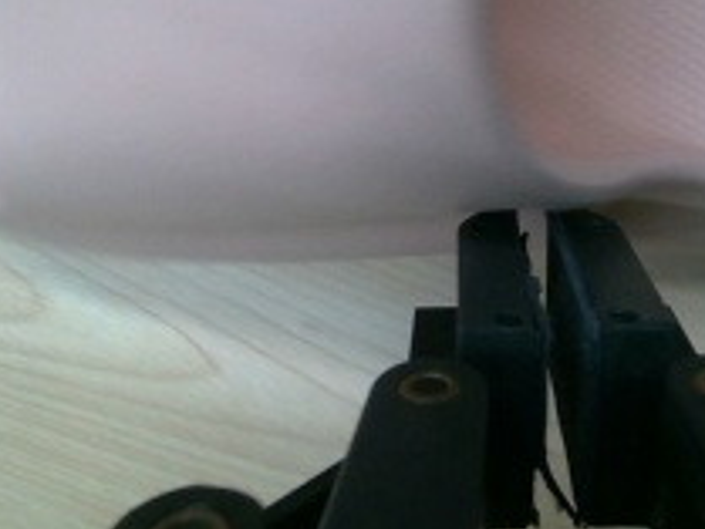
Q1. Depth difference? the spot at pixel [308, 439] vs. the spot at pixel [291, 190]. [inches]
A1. Behind the spot at pixel [291, 190], at a greater camera distance, sits the spot at pixel [308, 439], by 1.3 inches.

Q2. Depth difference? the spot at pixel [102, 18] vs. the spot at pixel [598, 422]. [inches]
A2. Behind the spot at pixel [598, 422], at a greater camera distance, sits the spot at pixel [102, 18], by 2.4 inches.

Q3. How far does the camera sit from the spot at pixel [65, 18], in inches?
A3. The spot at pixel [65, 18] lies at roughly 5.6 inches from the camera.

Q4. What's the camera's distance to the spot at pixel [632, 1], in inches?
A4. The estimated depth of the spot at pixel [632, 1] from the camera is 5.0 inches.

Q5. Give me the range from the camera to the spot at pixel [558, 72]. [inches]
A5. The spot at pixel [558, 72] lies at roughly 5.0 inches from the camera.

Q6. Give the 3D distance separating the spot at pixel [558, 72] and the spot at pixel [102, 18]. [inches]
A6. The Euclidean distance from the spot at pixel [558, 72] to the spot at pixel [102, 18] measures 3.2 inches.

